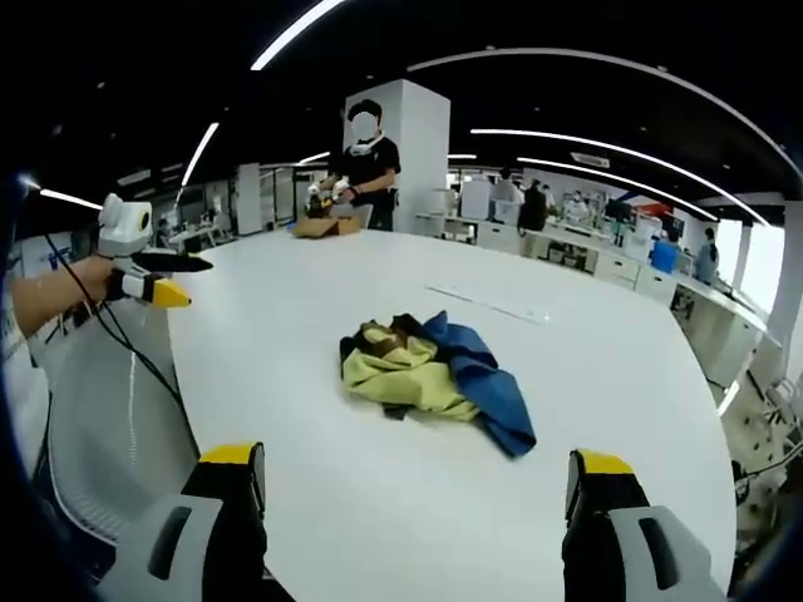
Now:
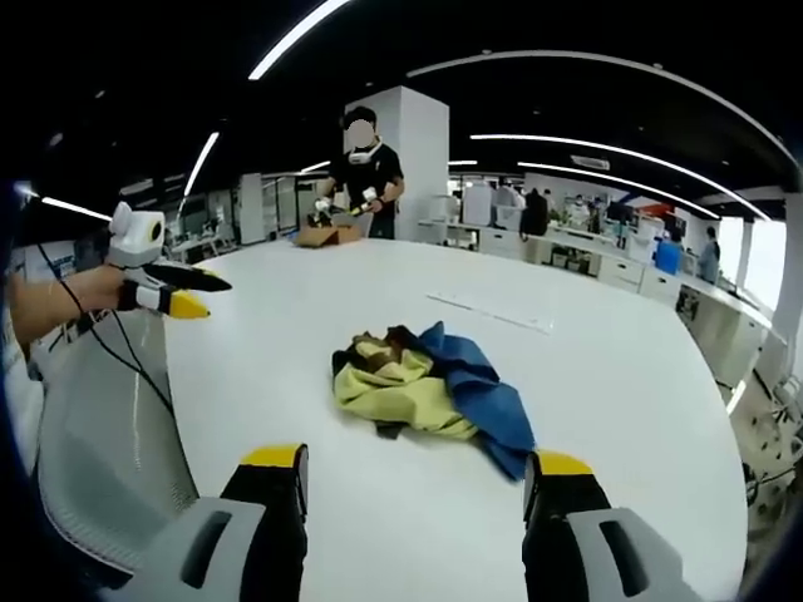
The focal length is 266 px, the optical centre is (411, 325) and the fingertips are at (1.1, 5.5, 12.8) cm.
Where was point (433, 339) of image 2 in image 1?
[437, 327]
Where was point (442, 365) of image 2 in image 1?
[446, 351]
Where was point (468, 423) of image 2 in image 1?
[470, 404]
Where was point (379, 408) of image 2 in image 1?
[387, 391]
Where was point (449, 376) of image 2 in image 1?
[453, 362]
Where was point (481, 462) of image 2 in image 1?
[482, 441]
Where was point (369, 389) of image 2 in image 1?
[378, 373]
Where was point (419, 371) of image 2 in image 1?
[425, 357]
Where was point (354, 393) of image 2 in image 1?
[363, 376]
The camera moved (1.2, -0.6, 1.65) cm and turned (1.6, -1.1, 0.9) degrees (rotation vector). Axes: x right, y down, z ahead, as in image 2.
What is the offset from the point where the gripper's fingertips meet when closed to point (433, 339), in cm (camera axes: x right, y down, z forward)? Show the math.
In image 1: (437, 327)
Lens distortion: small
Corrected for the turn = (437, 327) rotated by (-1.6, 1.1, -0.9) degrees = (442, 334)
Disparity in x = 442 − 433 = 9 px, too small to triangulate
Estimated depth ≈ 31.4 cm
Right of the camera = (x − centre x) × depth / focal length = (433 − 411) × 31.4 / 266 = 2.6 cm
Down from the camera = (y − centre y) × depth / focal length = (339 − 325) × 31.4 / 266 = 1.7 cm
From the fingertips = (right, down, depth) − fingertips = (2.6, 1.7, 31.4) − (1.1, 5.5, 12.8) = (1.5, -3.8, 18.6) cm
Between the fingers? no
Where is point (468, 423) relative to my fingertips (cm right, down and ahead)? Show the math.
In image 1: (470, 404)
Lens distortion: too large to triangulate
Estimated depth ≈ 25.1 cm
Right of the camera ≈ 5.7 cm
Down from the camera ≈ 9.9 cm
From the fingertips = (right, down, depth) − fingertips = (5.7, 9.9, 25.1) − (1.1, 5.5, 12.8) = (4.6, 4.4, 12.3) cm
Between the fingers? no
